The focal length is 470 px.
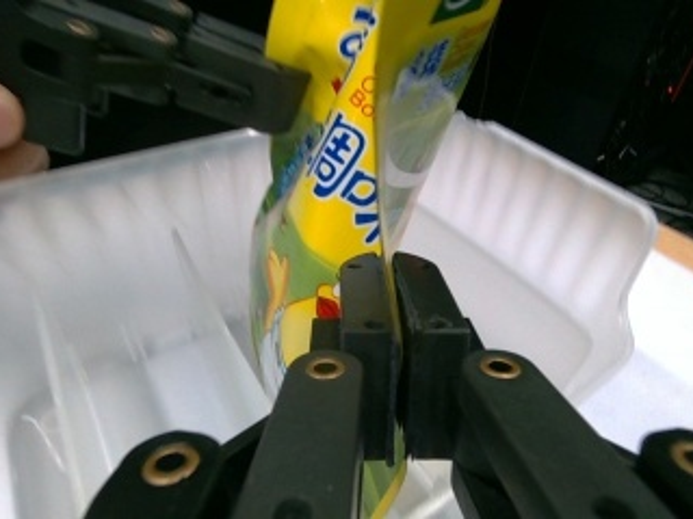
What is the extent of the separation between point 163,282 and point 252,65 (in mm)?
109

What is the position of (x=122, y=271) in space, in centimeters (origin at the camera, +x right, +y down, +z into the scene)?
(-9.4, 0.5, 19.7)

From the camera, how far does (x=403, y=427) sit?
8.1 centimetres

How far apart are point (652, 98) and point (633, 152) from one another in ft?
0.56

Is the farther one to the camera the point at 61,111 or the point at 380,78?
the point at 61,111

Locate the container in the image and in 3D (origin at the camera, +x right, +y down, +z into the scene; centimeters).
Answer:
(50, 325), at (-12.0, 2.7, 19.0)

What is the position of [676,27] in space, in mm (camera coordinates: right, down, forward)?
(952, -672, 1349)

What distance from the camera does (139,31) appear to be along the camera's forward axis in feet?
0.45

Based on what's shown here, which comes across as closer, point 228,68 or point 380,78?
point 380,78

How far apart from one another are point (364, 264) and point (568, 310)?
0.14 meters

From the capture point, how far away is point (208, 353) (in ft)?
0.71

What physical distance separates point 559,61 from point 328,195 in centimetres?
145.6

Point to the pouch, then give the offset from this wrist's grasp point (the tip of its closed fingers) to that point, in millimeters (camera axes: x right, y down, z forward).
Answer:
(336,152), offset (-10, -27, -23)

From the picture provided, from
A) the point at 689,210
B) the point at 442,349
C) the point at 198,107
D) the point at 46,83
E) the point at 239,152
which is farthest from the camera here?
the point at 689,210

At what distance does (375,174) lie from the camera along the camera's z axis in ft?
0.29

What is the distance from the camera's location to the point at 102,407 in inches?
7.65

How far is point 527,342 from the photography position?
21.1cm

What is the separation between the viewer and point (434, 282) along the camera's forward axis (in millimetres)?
92

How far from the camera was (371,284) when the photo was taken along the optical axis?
8.8cm
